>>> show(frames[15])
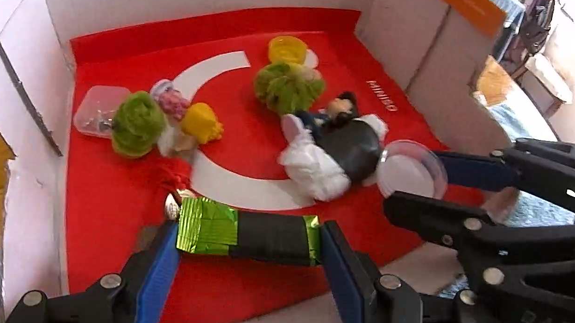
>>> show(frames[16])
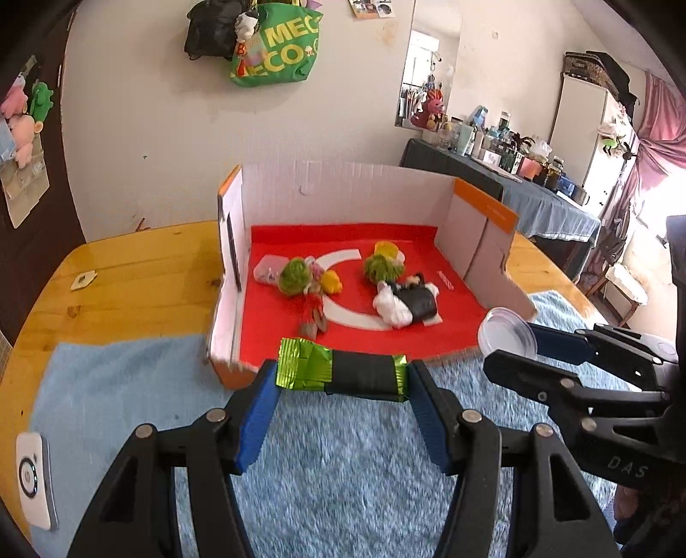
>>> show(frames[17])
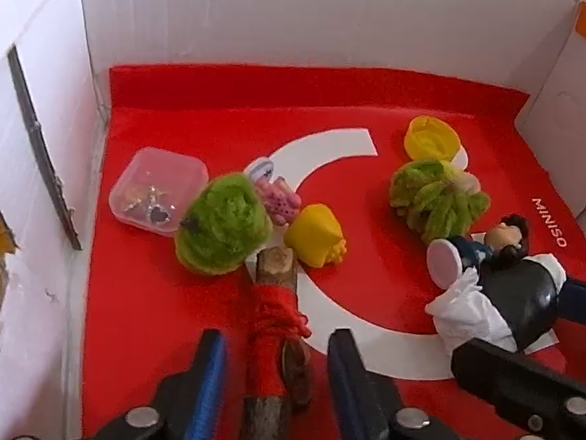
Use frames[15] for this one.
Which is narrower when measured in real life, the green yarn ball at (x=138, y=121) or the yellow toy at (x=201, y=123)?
the yellow toy

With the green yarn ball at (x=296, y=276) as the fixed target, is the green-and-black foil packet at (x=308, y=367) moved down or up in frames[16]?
up

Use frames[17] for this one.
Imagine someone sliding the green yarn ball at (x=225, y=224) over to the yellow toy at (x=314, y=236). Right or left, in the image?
right

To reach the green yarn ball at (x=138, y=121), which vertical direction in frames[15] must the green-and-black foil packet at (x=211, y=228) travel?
up

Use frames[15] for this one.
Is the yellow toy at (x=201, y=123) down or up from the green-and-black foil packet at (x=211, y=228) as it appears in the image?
up

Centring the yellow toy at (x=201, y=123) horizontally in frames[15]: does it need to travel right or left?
right

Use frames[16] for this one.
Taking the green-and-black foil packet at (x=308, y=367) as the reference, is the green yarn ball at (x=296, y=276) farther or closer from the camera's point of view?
farther

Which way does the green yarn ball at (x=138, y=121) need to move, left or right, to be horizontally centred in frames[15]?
right

